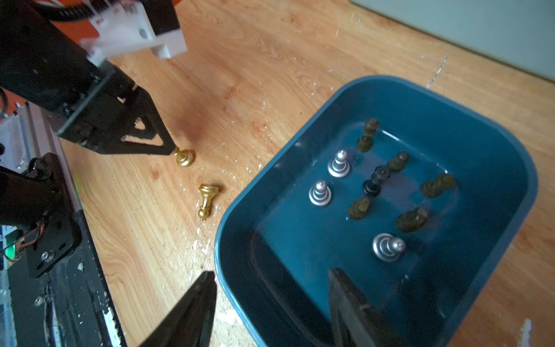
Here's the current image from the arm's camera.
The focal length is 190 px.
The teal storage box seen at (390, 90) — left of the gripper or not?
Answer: no
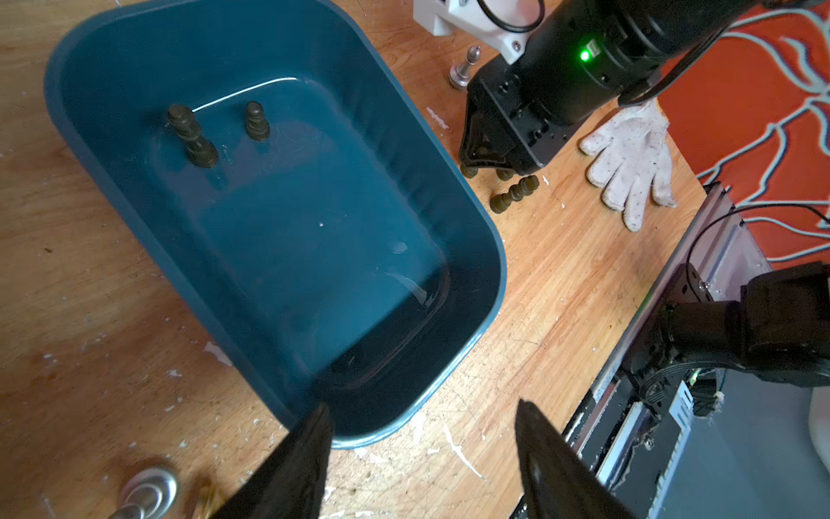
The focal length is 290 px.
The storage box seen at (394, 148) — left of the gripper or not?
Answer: yes
